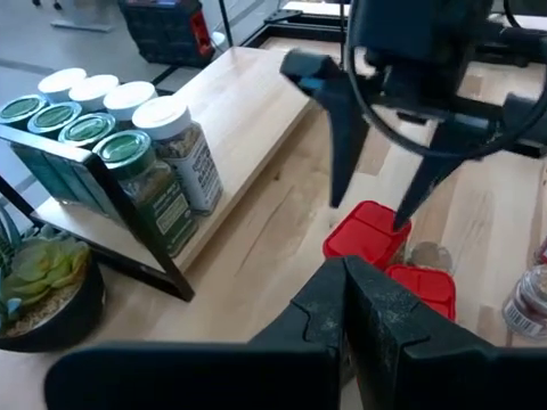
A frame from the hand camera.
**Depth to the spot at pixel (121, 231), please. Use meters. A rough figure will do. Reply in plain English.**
Measured from the camera, the spot at pixel (121, 231) is 0.37 meters away.

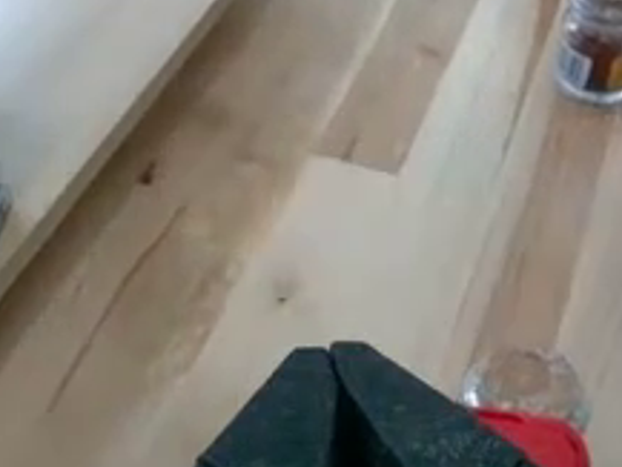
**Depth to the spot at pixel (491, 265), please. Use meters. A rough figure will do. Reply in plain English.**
Measured from the camera, the spot at pixel (491, 265) is 0.41 meters away.

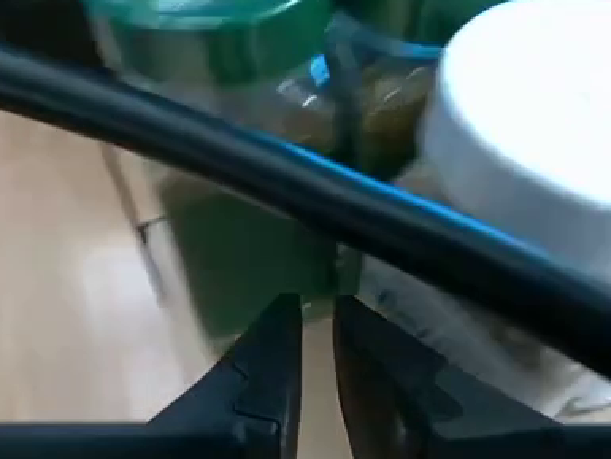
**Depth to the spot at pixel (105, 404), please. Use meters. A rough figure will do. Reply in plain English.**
Measured from the camera, the spot at pixel (105, 404) is 0.19 meters away.

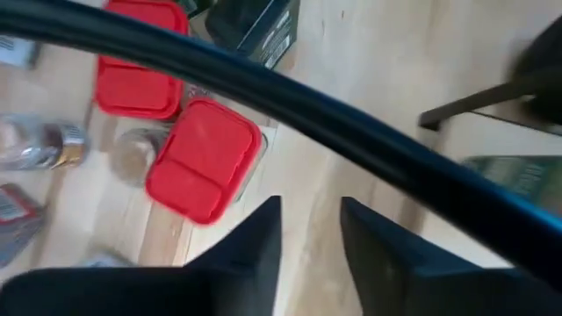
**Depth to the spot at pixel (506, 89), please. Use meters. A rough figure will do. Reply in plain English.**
Measured from the camera, the spot at pixel (506, 89) is 0.14 meters away.

